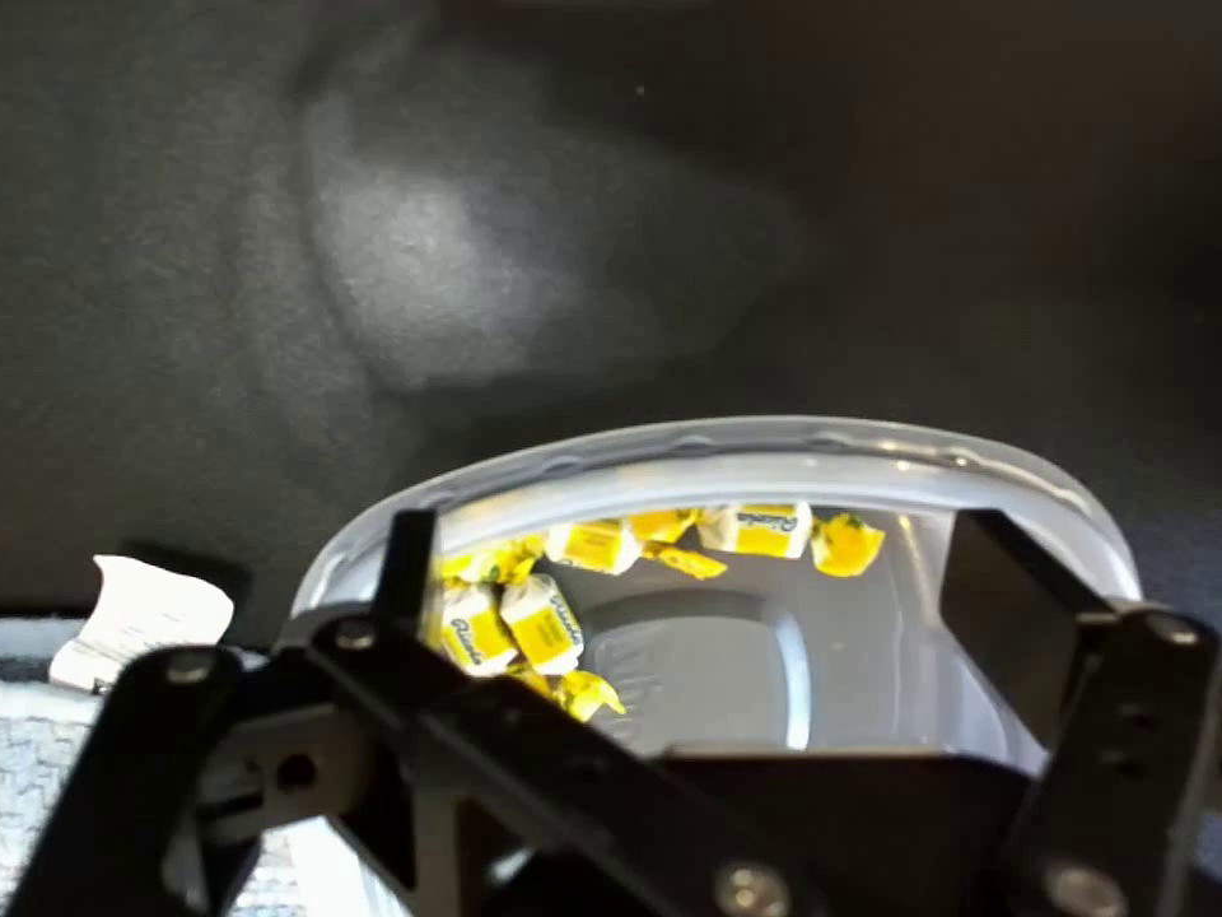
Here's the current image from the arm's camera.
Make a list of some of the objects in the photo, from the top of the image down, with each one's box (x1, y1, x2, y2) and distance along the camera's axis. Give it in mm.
1. yellow wrapped candy: [698, 503, 812, 558]; 215 mm
2. yellow wrapped candy: [625, 508, 700, 544]; 216 mm
3. yellow wrapped candy: [811, 513, 885, 577]; 217 mm
4. yellow wrapped candy: [544, 520, 642, 574]; 218 mm
5. yellow wrapped candy: [440, 536, 544, 585]; 222 mm
6. yellow wrapped candy: [643, 541, 728, 579]; 226 mm
7. yellow wrapped candy: [500, 574, 584, 675]; 224 mm

